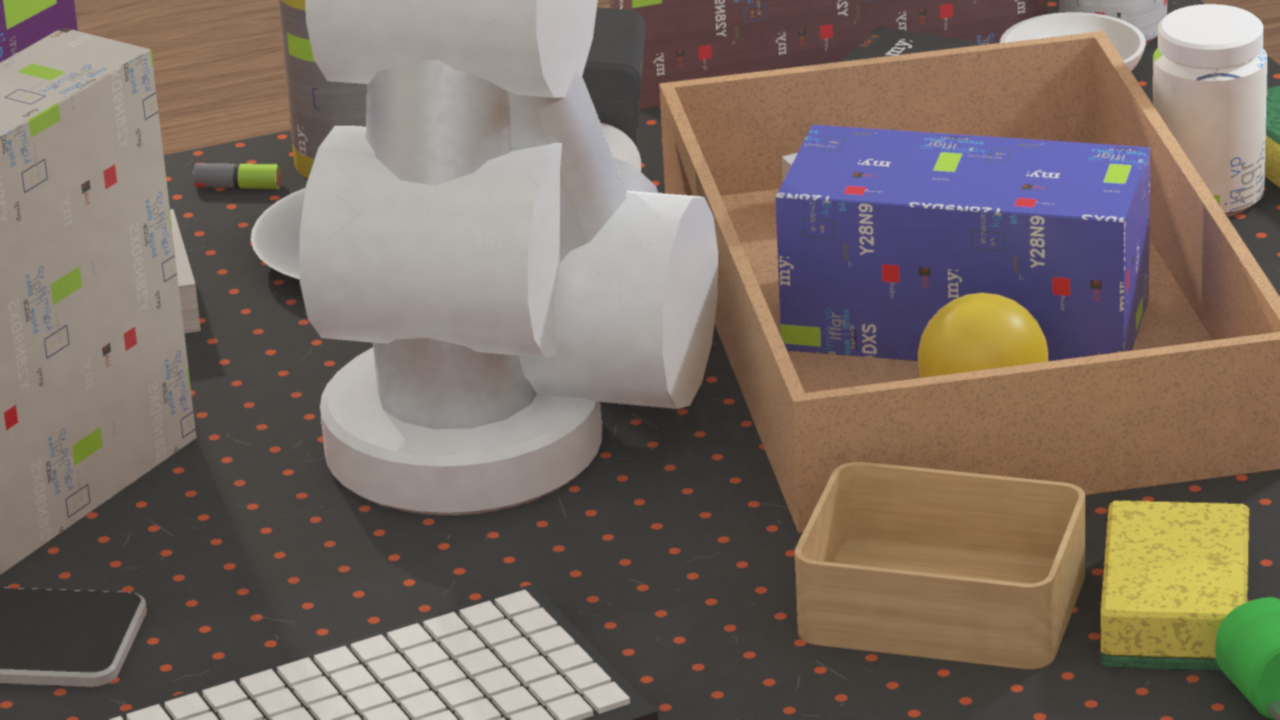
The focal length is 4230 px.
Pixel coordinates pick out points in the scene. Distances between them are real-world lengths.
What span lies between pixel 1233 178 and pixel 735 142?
0.283 metres

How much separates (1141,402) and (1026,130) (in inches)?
14.79

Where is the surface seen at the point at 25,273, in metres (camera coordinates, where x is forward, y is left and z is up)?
(2.072, 0.301, 0.042)

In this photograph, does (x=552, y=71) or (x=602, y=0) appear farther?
(x=602, y=0)

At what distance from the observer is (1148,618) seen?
1970 millimetres

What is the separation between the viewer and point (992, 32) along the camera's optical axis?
2.592 meters

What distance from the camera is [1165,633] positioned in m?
1.973

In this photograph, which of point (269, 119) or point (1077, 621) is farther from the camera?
point (269, 119)

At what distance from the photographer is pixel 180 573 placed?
6.903ft

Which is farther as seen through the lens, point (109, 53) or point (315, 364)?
point (315, 364)

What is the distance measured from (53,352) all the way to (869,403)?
40.6 cm

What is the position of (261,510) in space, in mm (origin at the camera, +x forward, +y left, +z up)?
(2154, 193, -77)

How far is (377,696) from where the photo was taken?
196.6 centimetres

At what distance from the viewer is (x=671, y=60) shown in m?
2.537

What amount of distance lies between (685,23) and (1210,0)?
5.500 feet

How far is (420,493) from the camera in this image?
2.132m

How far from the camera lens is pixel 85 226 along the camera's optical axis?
2.103 meters
